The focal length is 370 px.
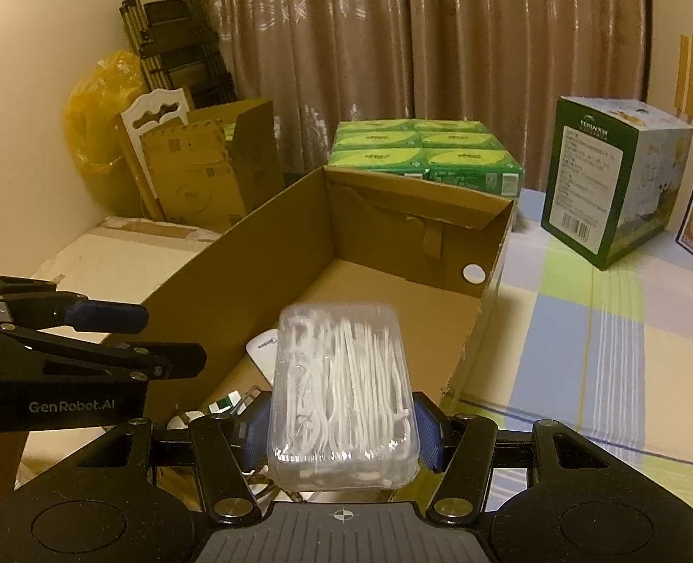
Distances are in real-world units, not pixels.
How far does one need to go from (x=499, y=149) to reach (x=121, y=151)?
1298 mm

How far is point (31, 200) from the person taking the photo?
1.037m

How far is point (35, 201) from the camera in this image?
105.5 centimetres

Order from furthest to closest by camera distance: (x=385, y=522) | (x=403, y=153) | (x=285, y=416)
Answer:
(x=403, y=153) → (x=285, y=416) → (x=385, y=522)

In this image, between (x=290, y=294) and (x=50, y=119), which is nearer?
(x=290, y=294)

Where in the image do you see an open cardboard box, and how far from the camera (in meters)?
(243,274), 0.338 meters

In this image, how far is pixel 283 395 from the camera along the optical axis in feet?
0.415

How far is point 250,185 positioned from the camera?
1133 mm

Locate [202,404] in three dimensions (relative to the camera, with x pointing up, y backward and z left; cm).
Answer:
(-11.5, -32.1, 13.6)

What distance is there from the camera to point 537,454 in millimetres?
69

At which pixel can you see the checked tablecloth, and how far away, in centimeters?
[619,363], 31.0 centimeters

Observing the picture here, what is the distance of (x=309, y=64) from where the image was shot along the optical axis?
143.4cm

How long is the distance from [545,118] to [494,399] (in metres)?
1.261

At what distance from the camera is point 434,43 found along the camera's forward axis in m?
1.133

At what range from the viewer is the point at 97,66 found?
103.6cm

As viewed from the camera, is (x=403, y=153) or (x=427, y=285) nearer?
(x=427, y=285)

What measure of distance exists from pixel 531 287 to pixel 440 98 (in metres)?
1.119

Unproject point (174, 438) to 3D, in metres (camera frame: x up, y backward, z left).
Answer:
(-0.038, -0.081, 0.043)

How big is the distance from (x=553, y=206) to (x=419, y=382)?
339 mm
